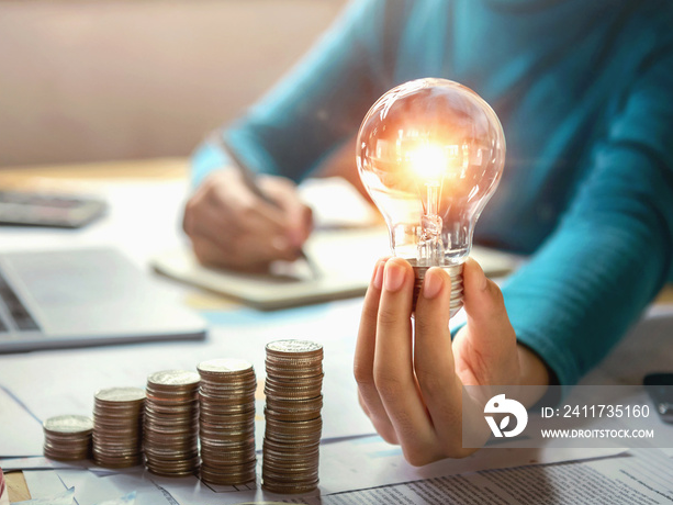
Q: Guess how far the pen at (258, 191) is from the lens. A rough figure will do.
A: The camera is 99 cm from the pen at (258, 191).
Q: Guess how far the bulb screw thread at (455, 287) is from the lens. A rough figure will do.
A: The camera is 61 cm from the bulb screw thread at (455, 287).
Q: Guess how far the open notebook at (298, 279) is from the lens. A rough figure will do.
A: The camera is 93 cm from the open notebook at (298, 279).
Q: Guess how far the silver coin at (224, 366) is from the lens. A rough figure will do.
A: The camera is 64 cm from the silver coin at (224, 366).
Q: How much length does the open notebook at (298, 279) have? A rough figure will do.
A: Around 25 cm long.
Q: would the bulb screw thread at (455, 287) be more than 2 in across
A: No.
